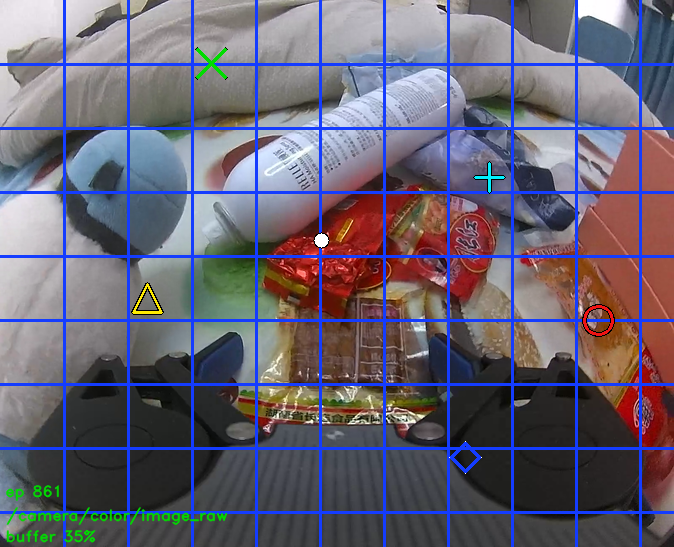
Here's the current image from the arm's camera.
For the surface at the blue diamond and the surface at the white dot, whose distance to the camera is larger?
the surface at the white dot

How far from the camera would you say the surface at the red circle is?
6.2 inches

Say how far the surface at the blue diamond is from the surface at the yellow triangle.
7.5 inches

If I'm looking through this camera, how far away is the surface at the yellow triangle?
6.8 inches

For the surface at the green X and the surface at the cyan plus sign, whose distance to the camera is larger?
the surface at the green X

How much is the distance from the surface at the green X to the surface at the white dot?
10.5 inches

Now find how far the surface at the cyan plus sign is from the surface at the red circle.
5.2 inches

